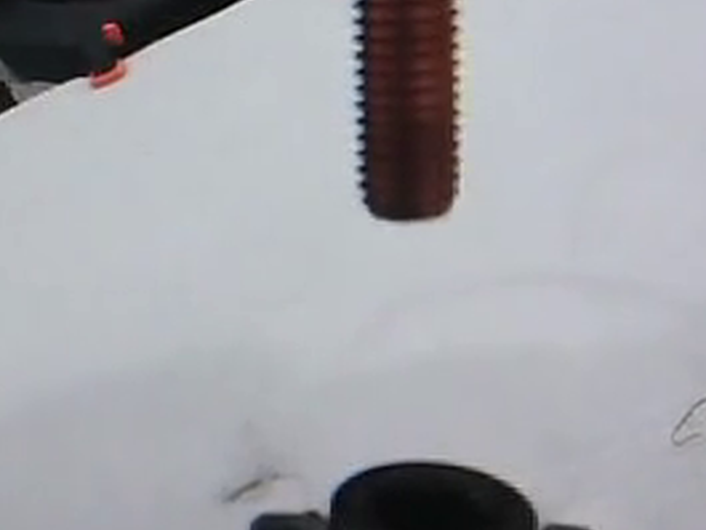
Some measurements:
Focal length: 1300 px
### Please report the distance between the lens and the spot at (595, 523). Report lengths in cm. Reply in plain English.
The range from the camera to the spot at (595, 523) is 29.8 centimeters.

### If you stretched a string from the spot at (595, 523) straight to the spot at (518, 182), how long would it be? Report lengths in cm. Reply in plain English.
The segment joining the spot at (595, 523) and the spot at (518, 182) has a length of 15.3 centimeters.

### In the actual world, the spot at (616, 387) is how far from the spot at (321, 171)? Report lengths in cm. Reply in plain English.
The Euclidean distance from the spot at (616, 387) to the spot at (321, 171) measures 18.3 centimeters.

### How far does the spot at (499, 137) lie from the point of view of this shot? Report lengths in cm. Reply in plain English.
The scene depth at the spot at (499, 137) is 45.1 centimeters.

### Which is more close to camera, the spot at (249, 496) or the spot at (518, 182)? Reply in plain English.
Looking at the spot at (249, 496) and the spot at (518, 182), what sits nearer the lens is the spot at (249, 496).

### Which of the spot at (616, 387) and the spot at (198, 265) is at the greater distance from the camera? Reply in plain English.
Looking at the spot at (616, 387) and the spot at (198, 265), the one further back is the spot at (198, 265).

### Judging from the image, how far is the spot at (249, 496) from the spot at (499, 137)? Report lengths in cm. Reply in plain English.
The direct distance between the spot at (249, 496) and the spot at (499, 137) works out to 16.4 centimeters.

